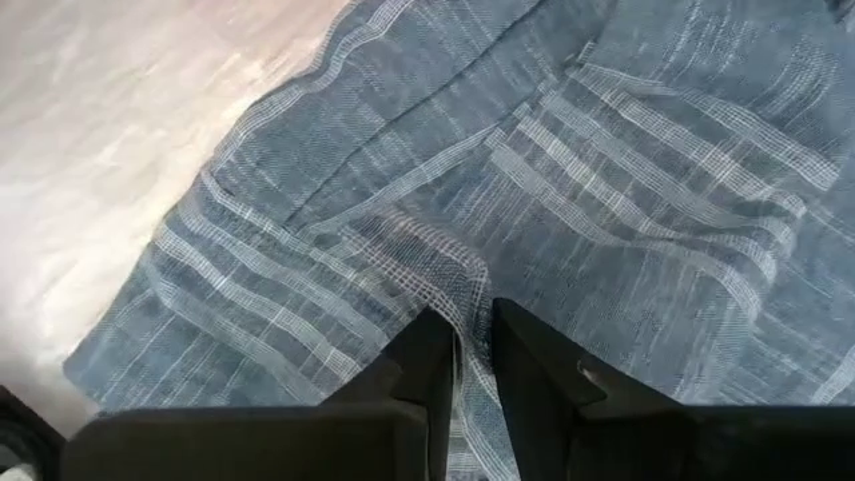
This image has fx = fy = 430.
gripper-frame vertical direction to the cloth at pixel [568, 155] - up
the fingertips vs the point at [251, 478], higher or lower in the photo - higher
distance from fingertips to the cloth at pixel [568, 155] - 8.1 cm
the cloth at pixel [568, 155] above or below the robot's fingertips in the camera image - above
